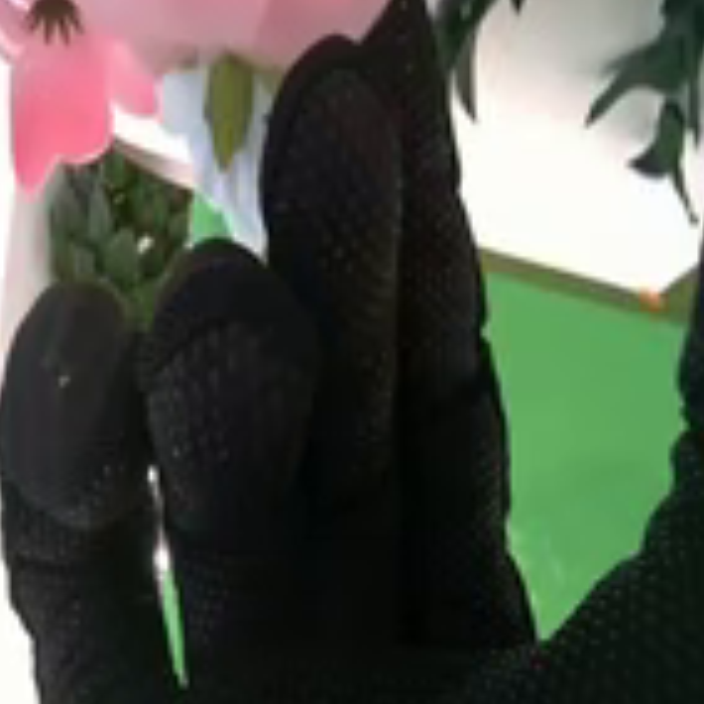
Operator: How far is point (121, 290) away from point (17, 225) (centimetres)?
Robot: about 53.4 cm
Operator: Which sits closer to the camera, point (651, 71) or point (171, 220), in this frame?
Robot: point (651, 71)
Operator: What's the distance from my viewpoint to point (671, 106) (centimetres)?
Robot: about 13.8 cm
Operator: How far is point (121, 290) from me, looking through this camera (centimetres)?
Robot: about 273.4 cm
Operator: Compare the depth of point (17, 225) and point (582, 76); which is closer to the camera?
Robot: point (582, 76)
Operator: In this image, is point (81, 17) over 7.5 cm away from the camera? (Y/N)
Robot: Y
